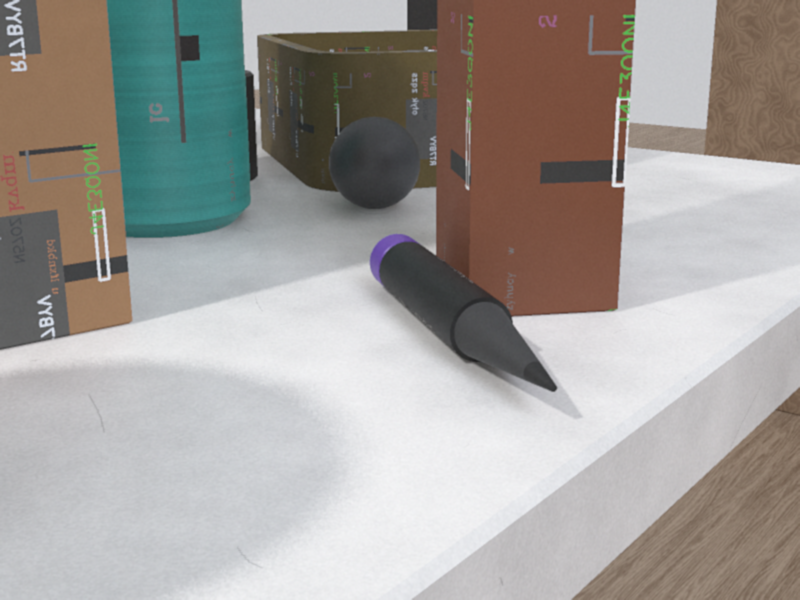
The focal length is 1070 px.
The segment joining the ball at pixel (374, 162) and the marker at pixel (455, 308) has a length of 0.147 meters.
The distance between the lens and the marker at pixel (455, 308) is 0.238 meters.
Relative to the camera, the ball at pixel (374, 162) sits at a depth of 0.374 meters.
The estimated depth of the point at (179, 476) from the camera is 0.188 meters.
The range from the camera to the point at (631, 231) is 0.360 meters.
